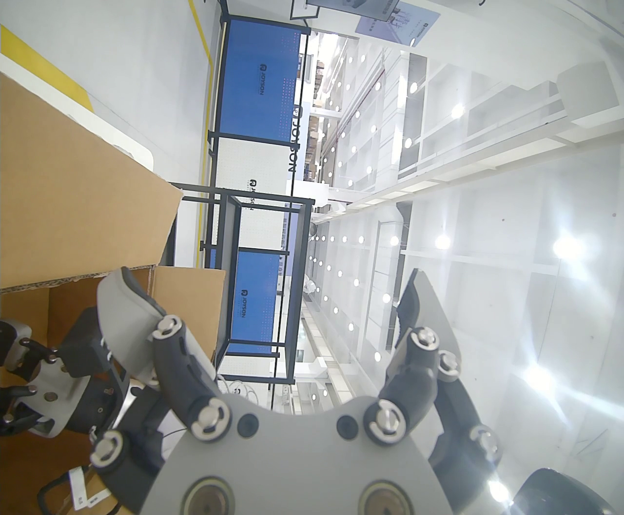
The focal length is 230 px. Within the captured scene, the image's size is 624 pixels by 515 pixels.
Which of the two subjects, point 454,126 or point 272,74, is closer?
point 272,74

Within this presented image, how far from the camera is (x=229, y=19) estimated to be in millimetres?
2620

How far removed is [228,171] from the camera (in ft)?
9.80

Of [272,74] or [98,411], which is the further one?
[272,74]

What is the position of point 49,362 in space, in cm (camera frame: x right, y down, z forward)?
(-26.1, 10.5, 22.4)

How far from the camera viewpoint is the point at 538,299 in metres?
3.17

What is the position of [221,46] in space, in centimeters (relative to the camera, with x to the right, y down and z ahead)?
(-94.2, -263.4, 270.4)

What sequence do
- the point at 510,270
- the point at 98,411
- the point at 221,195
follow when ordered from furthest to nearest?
the point at 510,270 > the point at 221,195 > the point at 98,411

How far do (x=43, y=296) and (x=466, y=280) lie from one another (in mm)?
4838

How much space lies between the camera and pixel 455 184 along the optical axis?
4.14 m

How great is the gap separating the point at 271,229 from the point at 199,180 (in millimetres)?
1040

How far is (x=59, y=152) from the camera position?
0.14 m

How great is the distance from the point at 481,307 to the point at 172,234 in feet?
14.70

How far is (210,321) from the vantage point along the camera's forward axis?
0.43 m

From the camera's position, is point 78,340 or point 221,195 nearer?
point 78,340

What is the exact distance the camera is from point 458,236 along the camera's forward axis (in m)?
4.05

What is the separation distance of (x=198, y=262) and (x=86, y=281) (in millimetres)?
2904

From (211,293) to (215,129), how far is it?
307.8cm

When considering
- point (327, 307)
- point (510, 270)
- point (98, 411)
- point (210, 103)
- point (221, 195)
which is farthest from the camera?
point (327, 307)

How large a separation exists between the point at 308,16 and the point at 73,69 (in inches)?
93.97

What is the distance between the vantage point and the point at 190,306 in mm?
412

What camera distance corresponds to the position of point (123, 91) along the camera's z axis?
4.117ft

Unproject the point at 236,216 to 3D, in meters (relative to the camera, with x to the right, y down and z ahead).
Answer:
(-0.315, -0.232, 1.185)
